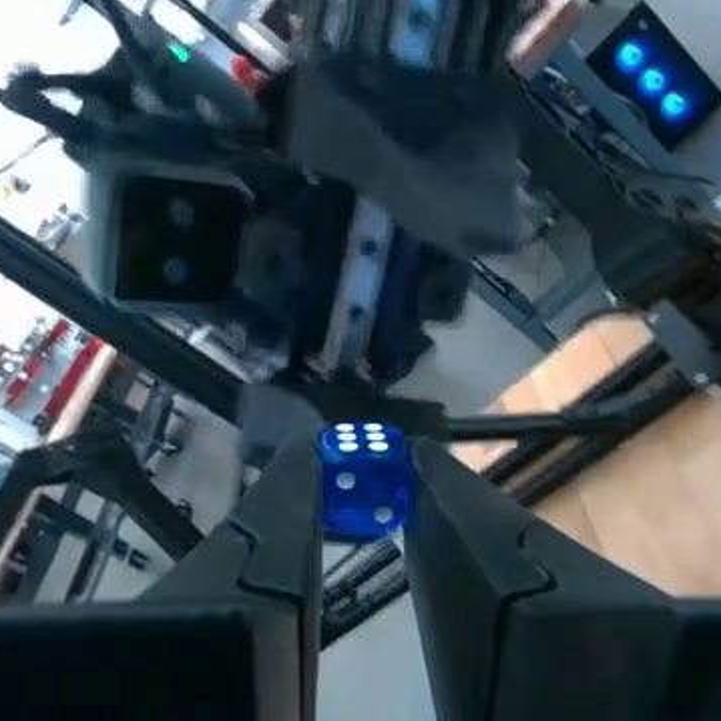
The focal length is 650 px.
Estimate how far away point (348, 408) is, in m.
0.200
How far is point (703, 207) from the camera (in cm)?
53.4
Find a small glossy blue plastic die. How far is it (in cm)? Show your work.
Position in the image: (362, 481)
Opposite edges: (362, 423), (370, 541)
Size in the image = √((370 - 362)² + (541 - 423)²) = 118 px
Physical size ≈ 1.8 cm
Depth = focal length × physical size / size in the image = 650 × 1.8 / 118 = 9.9 cm
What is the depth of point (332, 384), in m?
0.203
